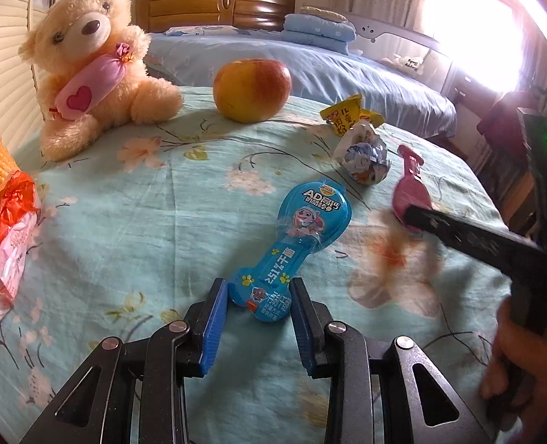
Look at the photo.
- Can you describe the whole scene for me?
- A table covered with a pale blue-green flowered cloth holds a teddy bear, a red and yellow fruit, some crumpled wrappers and a blue item with cartoon pictures on it. Black gripper fingers reach in from the bottom, and a hand holds a black handle on the right. A bed with folded bedding stands in the background near a bright window.
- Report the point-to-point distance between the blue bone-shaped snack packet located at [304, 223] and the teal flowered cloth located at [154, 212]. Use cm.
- 10.2 cm.
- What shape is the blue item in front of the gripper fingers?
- Like a bone or dumbbell
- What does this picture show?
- It shows black gripper fingers reaching toward a blue packet on a flower-patterned tablecloth, with a teddy bear, a fruit and a few other small things around it.
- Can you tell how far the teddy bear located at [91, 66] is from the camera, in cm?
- 13.2 cm.
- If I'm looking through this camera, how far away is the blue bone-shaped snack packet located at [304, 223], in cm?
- 13.3 cm.
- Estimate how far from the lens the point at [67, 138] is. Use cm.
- 15.9 cm.
